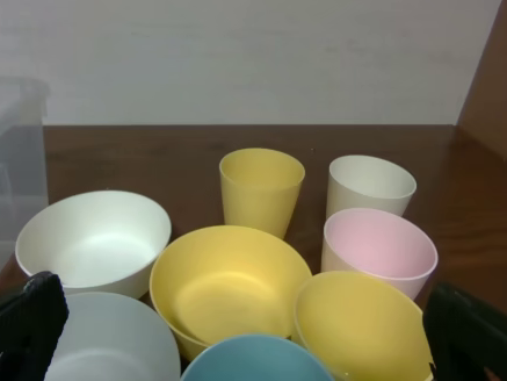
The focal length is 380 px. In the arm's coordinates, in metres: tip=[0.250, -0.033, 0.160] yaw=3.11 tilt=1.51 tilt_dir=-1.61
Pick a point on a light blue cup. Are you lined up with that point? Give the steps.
Light blue cup: at (260, 361)
Where the gripper would land if it went straight down: below the picture
Gap right in the picture ≈ 0.013 m
Gap up in the picture ≈ 0.058 m
Picture right, in the arm's axes = (cos(yaw), sin(yaw)) = (cos(3.11), sin(3.11)) = (-1.000, 0.032)
Picture up, in the arm's axes = (-sin(yaw), cos(yaw)) = (-0.032, -1.000)
Move = gap right × picture right + gap up × picture up = 0.013 × (-1.000, 0.032) + 0.058 × (-0.032, -1.000) = (-0.015, -0.058) m
New position = tip + move = (0.250, -0.033) + (-0.015, -0.058) = (0.235, -0.091) m
Length of the move = √((-0.015)² + (-0.058)²) = 0.060 m
Lined up (within 0.02 m)? 0.060 ≥ 0.02, so no
